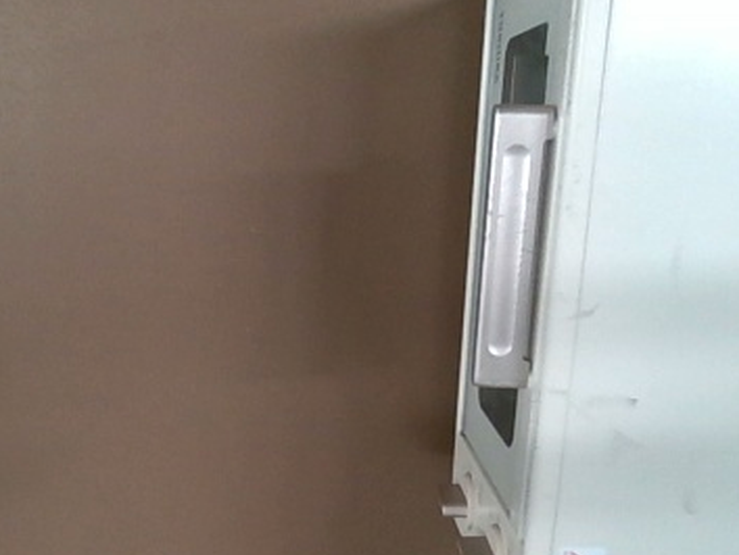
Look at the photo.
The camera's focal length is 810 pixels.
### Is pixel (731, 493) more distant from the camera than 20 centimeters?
yep

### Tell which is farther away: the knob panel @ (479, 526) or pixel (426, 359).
pixel (426, 359)

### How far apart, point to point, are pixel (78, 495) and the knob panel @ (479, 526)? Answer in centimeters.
about 30.1 centimeters

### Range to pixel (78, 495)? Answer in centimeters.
about 58.0 centimeters

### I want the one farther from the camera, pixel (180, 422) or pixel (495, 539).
pixel (180, 422)

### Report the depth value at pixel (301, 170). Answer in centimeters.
about 56.2 centimeters

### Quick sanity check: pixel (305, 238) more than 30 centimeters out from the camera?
yep

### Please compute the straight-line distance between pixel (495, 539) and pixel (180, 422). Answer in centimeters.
about 25.0 centimeters

